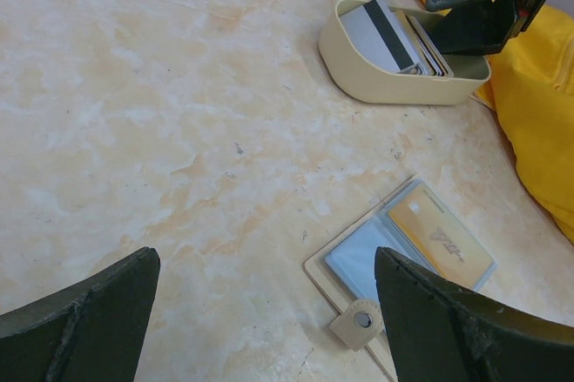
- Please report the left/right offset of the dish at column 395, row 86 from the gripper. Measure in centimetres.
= right: 12.1
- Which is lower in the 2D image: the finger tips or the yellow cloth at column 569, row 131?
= The finger tips
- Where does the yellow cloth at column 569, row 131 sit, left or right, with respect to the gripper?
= right
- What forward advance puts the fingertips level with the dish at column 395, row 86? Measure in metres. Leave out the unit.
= 0.231
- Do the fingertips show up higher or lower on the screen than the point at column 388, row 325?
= Higher
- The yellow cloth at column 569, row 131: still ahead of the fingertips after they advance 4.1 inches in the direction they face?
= Yes
